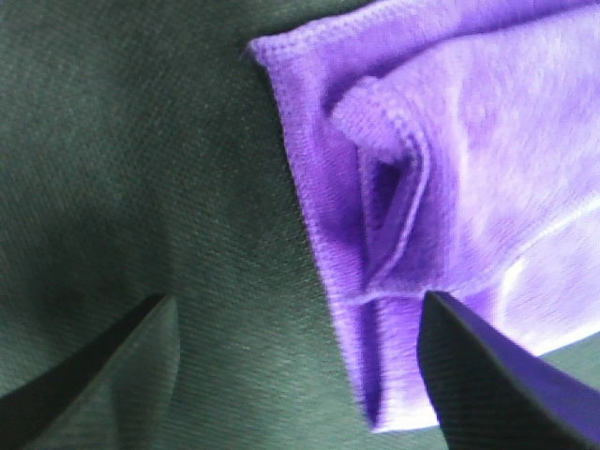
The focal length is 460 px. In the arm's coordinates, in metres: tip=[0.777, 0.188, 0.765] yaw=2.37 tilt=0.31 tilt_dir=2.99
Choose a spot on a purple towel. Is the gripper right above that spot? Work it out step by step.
Purple towel: at (441, 119)
Where the gripper would land: (274, 287)
Error right in the picture ≈ 0.046 m
Error up in the picture ≈ 0.053 m
Picture right, in the arm's axes = (cos(yaw), sin(yaw)) = (cos(2.37), sin(2.37)) = (-0.717, 0.697)
Picture up, in the arm's axes = (-sin(yaw), cos(yaw)) = (-0.697, -0.717)
Move = error right * picture right + error up * picture up = 0.046 * (-0.717, 0.697) + 0.053 * (-0.697, -0.717) = (-0.070, -0.006) m
Goal = tip + move = (0.777, 0.188) + (-0.070, -0.006) = (0.707, 0.182) m
Distance to move = sqrt((-0.070)^2 + (-0.006)^2) = 0.070 m
Lined up (within 0.02 m)? 0.070 >= 0.02, so no
